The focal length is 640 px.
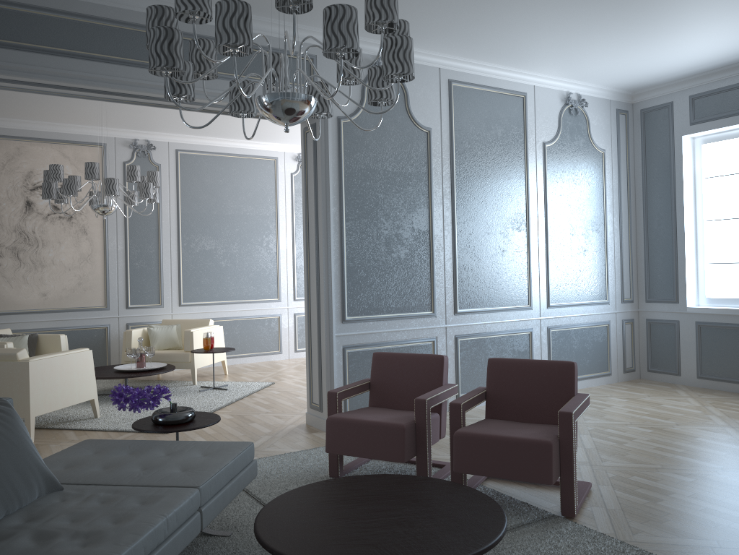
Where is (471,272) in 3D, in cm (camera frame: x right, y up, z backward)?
(81, -5, -509)

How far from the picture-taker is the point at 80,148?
6.96 m

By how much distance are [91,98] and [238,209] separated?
13.3 feet

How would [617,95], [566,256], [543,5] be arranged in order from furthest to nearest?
[617,95], [566,256], [543,5]

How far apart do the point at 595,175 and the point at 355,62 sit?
3821 millimetres

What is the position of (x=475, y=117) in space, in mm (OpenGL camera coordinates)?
(850, 1195, -5143)

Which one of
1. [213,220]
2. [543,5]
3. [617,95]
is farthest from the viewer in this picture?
[213,220]

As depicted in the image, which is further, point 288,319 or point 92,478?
point 288,319

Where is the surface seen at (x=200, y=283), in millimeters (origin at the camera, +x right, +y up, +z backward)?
(-2008, -206, -7624)

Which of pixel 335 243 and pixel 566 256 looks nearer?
pixel 335 243

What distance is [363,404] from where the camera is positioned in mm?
4541

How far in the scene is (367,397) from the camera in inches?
179

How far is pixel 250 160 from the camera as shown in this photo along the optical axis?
798cm

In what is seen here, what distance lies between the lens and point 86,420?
4901mm

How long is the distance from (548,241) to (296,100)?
12.2ft

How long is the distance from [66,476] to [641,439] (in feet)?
10.8

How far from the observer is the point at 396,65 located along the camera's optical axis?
7.42 feet

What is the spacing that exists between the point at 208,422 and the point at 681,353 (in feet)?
14.9

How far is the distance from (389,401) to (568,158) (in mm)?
3191

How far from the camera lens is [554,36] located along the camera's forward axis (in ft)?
15.0

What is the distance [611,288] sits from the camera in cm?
599

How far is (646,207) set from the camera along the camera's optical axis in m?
6.09

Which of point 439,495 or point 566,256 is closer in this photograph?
point 439,495
